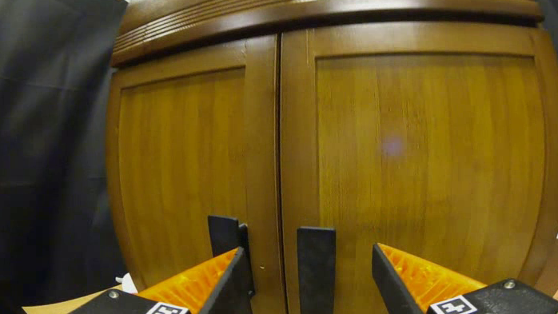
the point at [410, 69] camera distance: 18.3 centimeters
measured distance the point at [307, 192] to the cabinet seen at [336, 156]: 4.7 centimeters
the cabinet seen at [336, 156] range from camera: 21.6 centimeters
farther from viewpoint the point at [392, 19] vs the point at [105, 27]: the point at [105, 27]
spatial distance the point at [372, 221] to the point at [466, 44]: 20.1 centimeters
the point at [372, 221] camera depth: 20.8 centimeters
